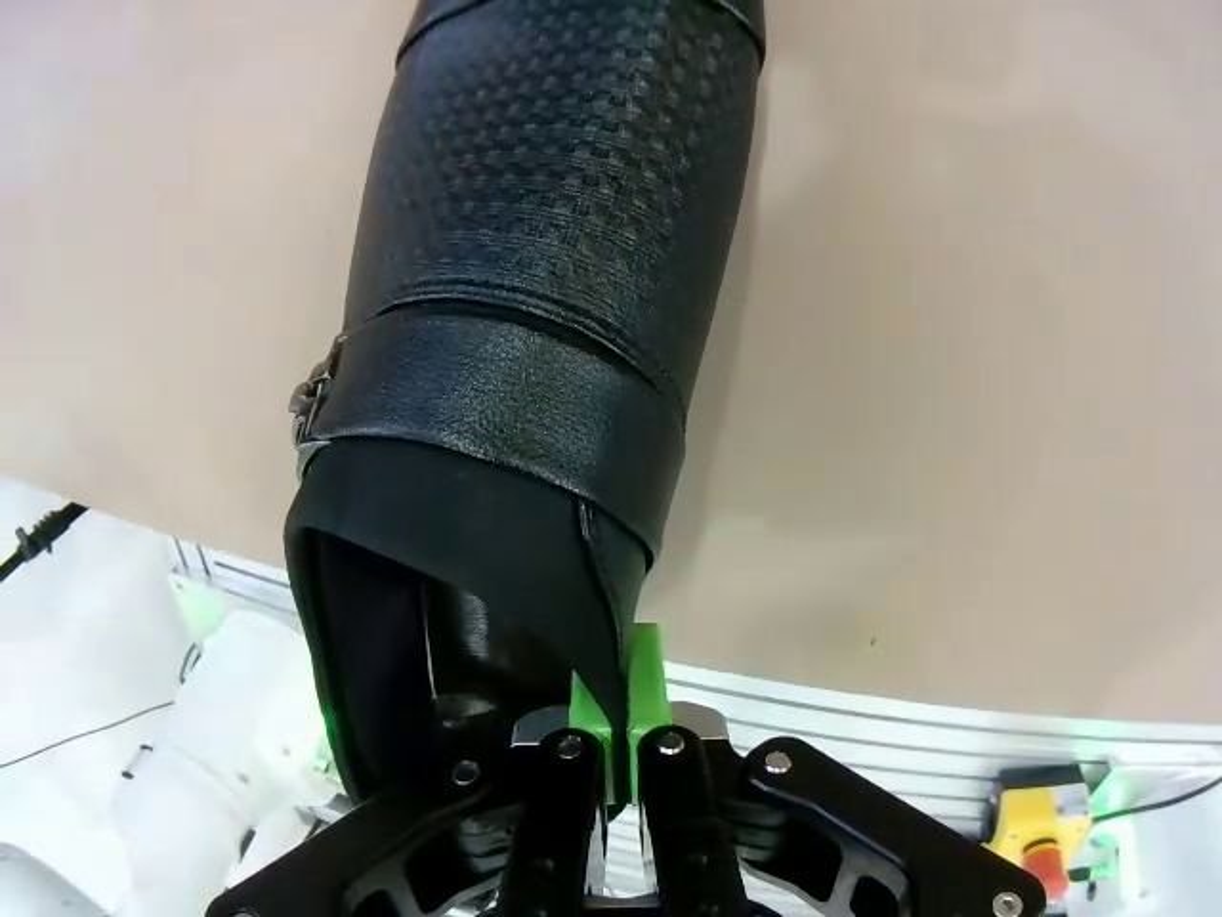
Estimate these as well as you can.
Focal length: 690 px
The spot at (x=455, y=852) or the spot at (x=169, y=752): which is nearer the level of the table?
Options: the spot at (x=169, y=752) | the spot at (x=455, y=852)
the spot at (x=169, y=752)
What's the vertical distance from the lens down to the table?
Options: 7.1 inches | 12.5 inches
7.1 inches
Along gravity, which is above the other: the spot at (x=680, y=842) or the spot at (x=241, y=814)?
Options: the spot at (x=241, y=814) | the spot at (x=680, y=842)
the spot at (x=680, y=842)
